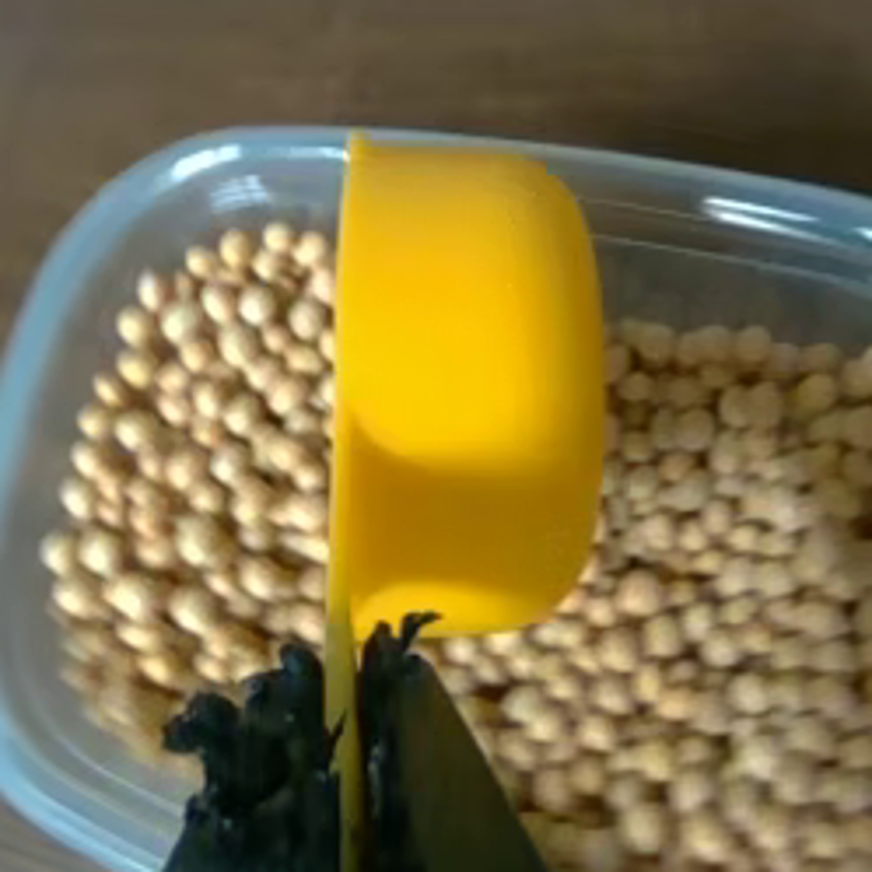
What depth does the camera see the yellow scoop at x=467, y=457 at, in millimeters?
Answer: 118 mm
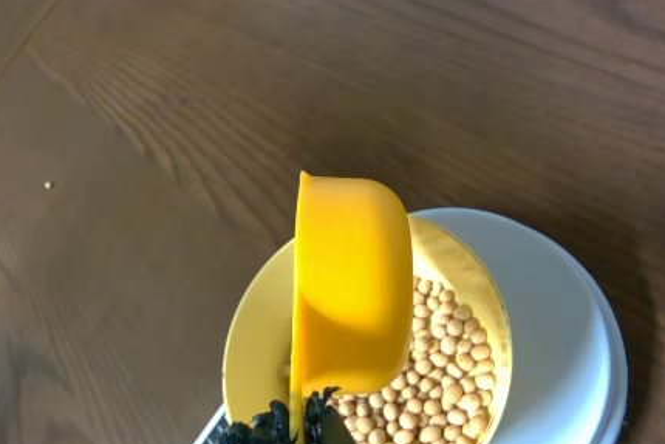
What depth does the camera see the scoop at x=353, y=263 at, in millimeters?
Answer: 131 mm
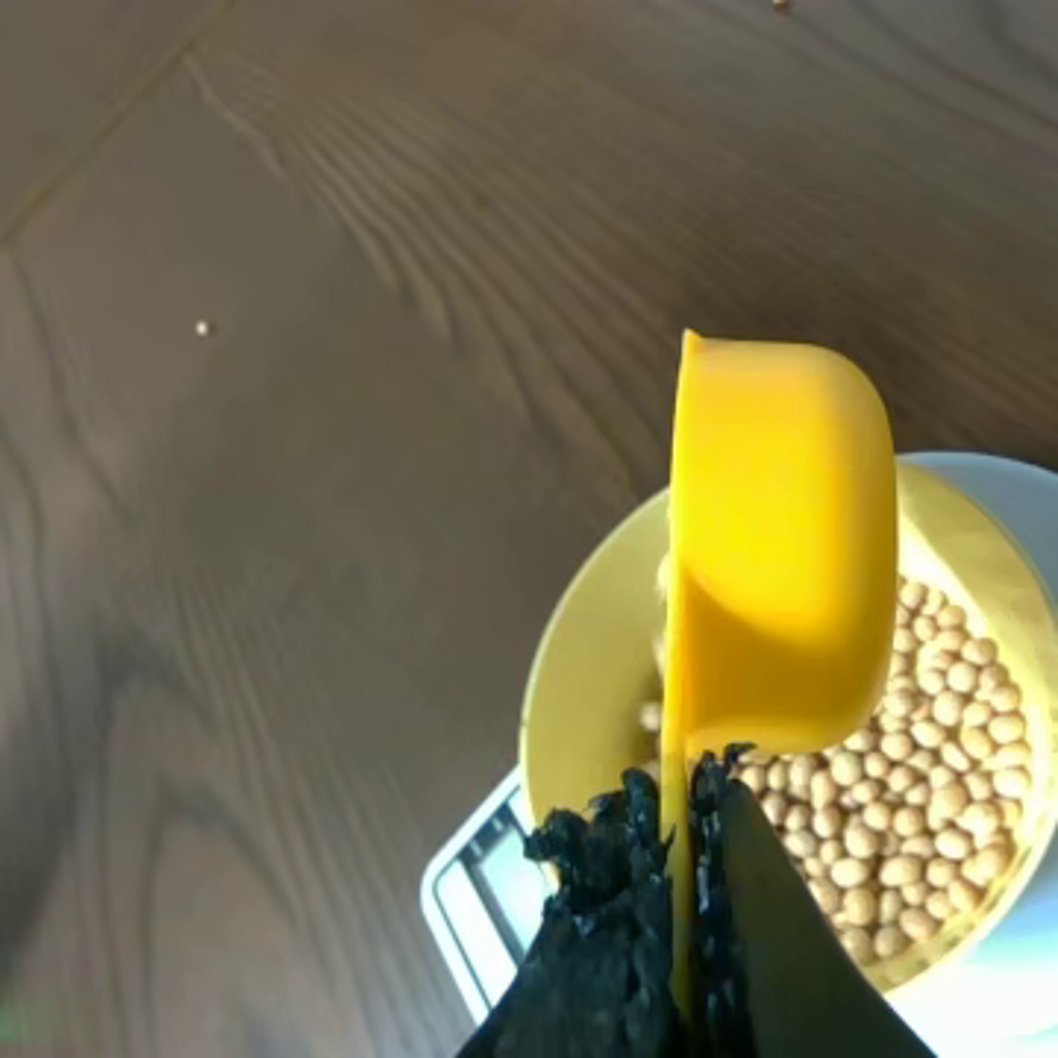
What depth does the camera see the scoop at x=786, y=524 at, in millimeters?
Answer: 128 mm
